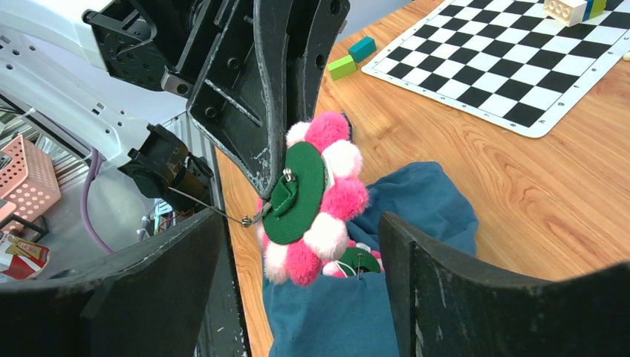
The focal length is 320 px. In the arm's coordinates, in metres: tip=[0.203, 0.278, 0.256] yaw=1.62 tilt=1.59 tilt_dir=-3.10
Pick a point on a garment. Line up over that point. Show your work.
Garment: at (331, 321)
Where the gripper would land: (299, 215)
Gap right in the image ~ -0.022 m, ignoring height (the point only appears right of the landing spot because of the viewpoint)
Gap up in the image ~ -0.011 m
Image right, in the arm's axes = (cos(yaw), sin(yaw)) = (cos(1.62), sin(1.62)) = (-0.049, 0.999)
Image up, in the arm's axes = (-sin(yaw), cos(yaw)) = (-0.999, -0.049)
Move = gap right * image right + gap up * image up = -0.022 * (-0.049, 0.999) + (-0.011) * (-0.999, -0.049) = (0.012, -0.021) m
Goal = tip + move = (0.203, 0.278) + (0.012, -0.021) = (0.215, 0.257) m
Distance to move = sqrt(0.012**2 + (-0.021)**2) = 0.024 m
Lined up to begin with (within 0.02 m)? 0.024 >= 0.02, so no
